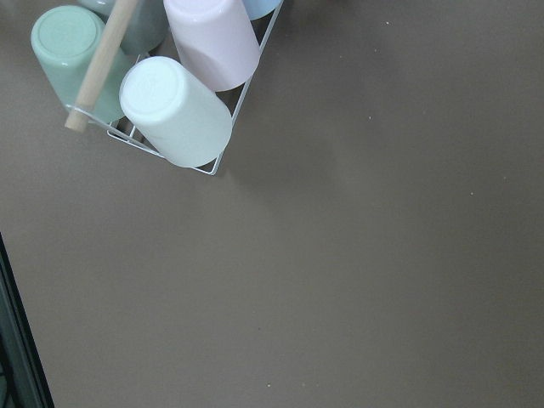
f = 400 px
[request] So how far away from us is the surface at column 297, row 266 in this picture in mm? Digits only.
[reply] 439
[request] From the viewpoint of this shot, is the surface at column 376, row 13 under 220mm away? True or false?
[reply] false
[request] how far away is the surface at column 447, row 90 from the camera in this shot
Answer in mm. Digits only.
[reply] 436
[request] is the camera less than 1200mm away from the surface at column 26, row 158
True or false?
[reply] true
